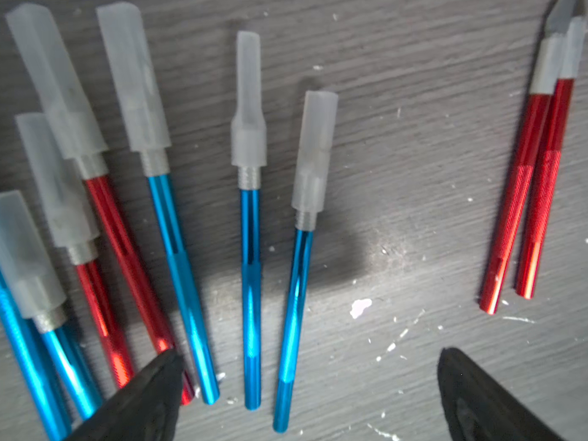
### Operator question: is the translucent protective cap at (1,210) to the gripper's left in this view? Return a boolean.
True

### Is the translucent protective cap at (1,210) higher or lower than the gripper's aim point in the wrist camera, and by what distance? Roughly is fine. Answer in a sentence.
In the tool frame, the up-or-down offset from the tool line to the translucent protective cap at (1,210) is 0.05 meters up.

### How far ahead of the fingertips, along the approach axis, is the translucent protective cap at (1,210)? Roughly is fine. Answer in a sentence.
For the fingertips to be even with the translucent protective cap at (1,210), the arm must advance 0.02 meters.

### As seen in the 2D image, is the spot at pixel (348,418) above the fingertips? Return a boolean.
False.

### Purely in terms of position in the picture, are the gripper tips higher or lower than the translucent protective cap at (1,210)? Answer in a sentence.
The gripper tips are lower in the picture.

